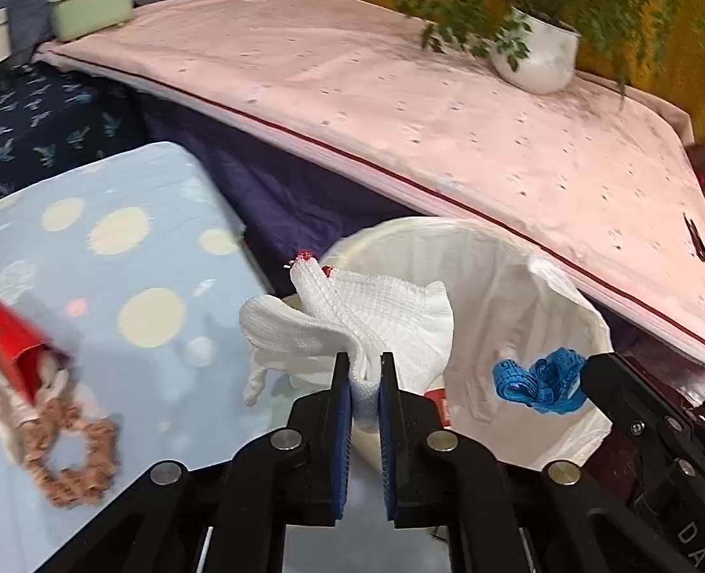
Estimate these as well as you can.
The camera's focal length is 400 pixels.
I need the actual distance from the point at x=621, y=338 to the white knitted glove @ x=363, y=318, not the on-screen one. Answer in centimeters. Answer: It comes to 55.4 centimeters.
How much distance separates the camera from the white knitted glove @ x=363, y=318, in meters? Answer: That's 0.144 meters.
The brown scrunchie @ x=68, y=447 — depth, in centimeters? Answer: I'd estimate 19.5 centimeters.
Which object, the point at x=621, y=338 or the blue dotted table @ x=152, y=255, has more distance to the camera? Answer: The point at x=621, y=338 sits farther back.
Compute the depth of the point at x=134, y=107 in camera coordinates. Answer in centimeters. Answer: Its depth is about 65.6 centimeters.
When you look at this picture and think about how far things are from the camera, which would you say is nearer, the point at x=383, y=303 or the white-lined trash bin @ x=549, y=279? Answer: The point at x=383, y=303 is the nearer one.
